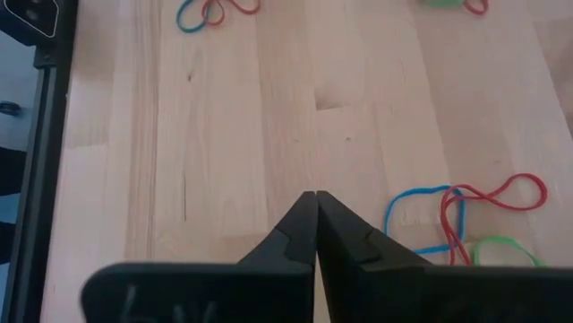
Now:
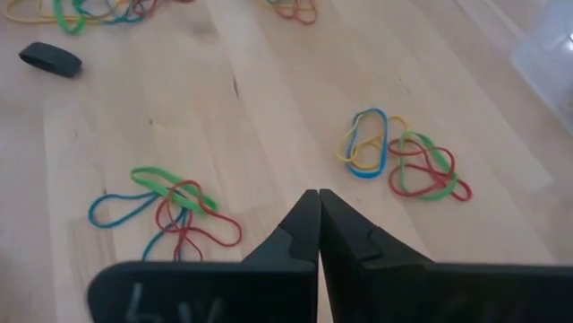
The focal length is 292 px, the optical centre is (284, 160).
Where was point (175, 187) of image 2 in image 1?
out of view
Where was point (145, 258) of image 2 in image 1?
[182, 10]
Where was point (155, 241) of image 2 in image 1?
[192, 0]
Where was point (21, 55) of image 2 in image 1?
out of view
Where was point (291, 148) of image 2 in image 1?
out of view
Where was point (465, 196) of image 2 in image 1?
[481, 11]
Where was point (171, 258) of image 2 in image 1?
[201, 13]
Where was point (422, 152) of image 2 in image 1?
out of view
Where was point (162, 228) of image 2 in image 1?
out of view
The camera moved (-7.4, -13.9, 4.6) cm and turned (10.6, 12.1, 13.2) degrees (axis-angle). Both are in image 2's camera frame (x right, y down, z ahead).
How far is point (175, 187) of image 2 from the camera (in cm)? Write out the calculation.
Match in image 1: out of view, so can't triangulate
Estimated depth ≈ 25.0 cm
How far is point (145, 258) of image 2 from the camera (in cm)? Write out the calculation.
Match in image 1: (182, 10)
Lens distortion: small
Corrected for the turn = (182, 10) rotated by (-10.6, -12.1, -13.2) degrees = (89, 95)
Shift in y = 95 - 258 = -163 px
Pixels from centre = 95 - 160 = -65 px
Depth = (focal length × move down - pixels from centre × move ahead) / shift = (292 × (-13.9) - (-65) × 4.6) / (-163) = (-4058.8 - (-299)) / (-163) = -3759.8 / (-163) = 23.1 cm
